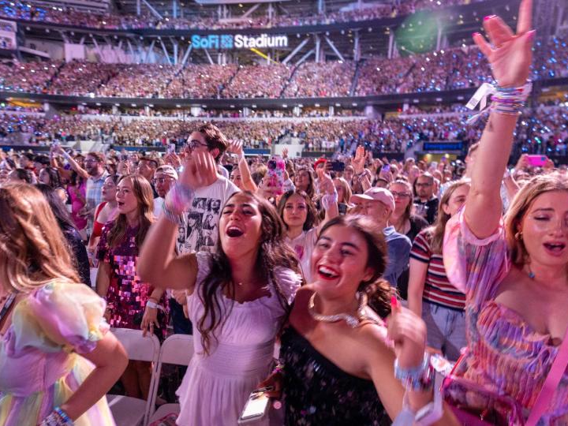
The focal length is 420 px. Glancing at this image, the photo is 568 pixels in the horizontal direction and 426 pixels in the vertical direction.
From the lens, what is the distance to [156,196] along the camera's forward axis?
6845mm

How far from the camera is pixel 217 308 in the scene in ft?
6.00

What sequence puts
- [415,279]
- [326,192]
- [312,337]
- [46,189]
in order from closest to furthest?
1. [312,337]
2. [415,279]
3. [46,189]
4. [326,192]

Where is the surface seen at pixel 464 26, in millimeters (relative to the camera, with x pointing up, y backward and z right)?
(13688, -32154, 13128)

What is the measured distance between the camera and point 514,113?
4.31ft

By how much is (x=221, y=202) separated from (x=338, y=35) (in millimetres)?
39184

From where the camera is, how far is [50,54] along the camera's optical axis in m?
40.3

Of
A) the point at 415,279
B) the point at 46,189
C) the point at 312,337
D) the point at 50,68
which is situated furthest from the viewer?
the point at 50,68

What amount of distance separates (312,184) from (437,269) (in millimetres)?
3085

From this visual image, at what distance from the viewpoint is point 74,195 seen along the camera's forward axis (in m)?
6.94

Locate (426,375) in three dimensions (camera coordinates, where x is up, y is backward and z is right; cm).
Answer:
(-42, -114, 37)

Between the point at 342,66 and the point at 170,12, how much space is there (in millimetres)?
21868

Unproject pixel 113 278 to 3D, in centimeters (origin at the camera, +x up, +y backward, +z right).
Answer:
(-54, -340, -141)

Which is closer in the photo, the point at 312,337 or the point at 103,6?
the point at 312,337

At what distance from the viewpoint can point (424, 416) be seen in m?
1.14

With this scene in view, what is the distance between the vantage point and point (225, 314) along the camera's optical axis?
1.82 m

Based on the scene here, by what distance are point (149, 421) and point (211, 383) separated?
1067mm

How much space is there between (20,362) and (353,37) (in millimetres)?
41457

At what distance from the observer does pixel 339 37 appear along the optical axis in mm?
39247

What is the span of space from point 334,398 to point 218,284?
0.68 metres

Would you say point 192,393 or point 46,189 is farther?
point 46,189

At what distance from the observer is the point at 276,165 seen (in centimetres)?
496

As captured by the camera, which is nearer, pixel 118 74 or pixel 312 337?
pixel 312 337
